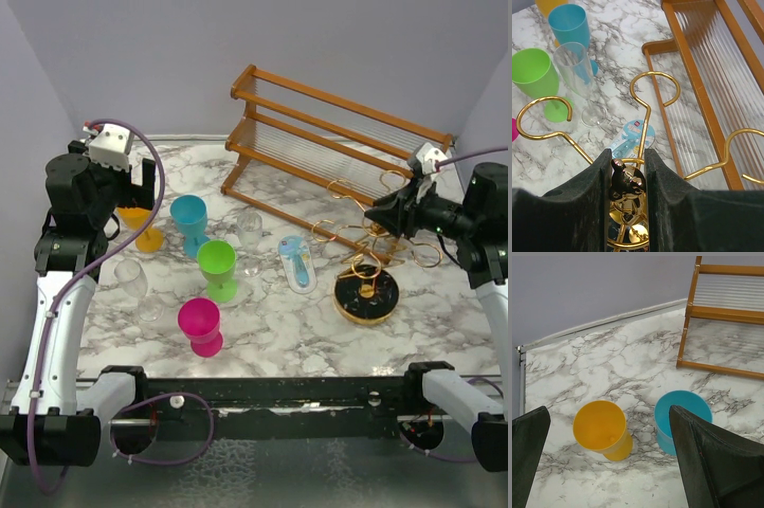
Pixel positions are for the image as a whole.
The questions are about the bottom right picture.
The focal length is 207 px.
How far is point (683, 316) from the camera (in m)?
0.604
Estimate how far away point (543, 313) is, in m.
0.591
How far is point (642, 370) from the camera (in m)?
0.542
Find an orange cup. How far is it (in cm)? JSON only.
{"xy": [602, 428], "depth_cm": 39.7}
